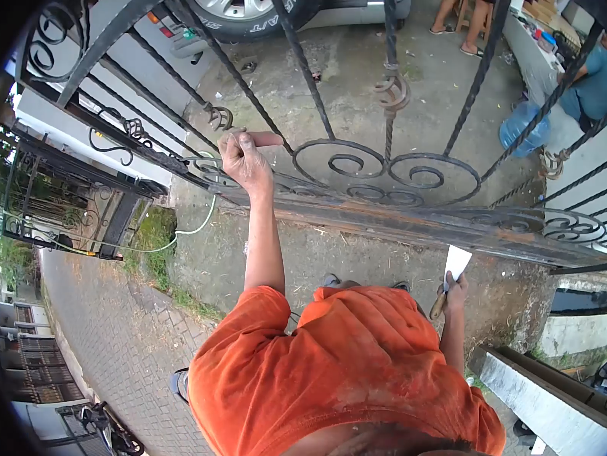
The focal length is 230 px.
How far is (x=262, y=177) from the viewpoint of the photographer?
35.8 cm

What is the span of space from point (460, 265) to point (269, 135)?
1.827 ft

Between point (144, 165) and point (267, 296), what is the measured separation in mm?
2775

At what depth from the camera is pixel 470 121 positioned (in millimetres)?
1124

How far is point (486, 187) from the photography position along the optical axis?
108.0cm

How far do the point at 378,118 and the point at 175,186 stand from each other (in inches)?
71.83

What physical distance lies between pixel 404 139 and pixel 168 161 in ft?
4.162

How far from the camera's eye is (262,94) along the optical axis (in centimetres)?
164.0

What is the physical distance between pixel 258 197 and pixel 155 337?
2.505 metres

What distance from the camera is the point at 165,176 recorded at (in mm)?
1956

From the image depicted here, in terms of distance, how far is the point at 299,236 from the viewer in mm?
1546

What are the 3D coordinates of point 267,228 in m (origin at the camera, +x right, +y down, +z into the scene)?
(-0.062, 0.001, 0.403)

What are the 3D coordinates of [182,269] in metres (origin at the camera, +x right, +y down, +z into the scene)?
(-1.121, 0.379, 1.924)

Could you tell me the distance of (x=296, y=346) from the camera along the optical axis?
0.813ft

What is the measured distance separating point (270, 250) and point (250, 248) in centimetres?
3.8

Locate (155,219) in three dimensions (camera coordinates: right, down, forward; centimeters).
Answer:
(-167.2, -9.1, 225.4)

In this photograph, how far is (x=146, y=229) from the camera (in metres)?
2.334

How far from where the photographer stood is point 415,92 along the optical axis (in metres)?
1.247
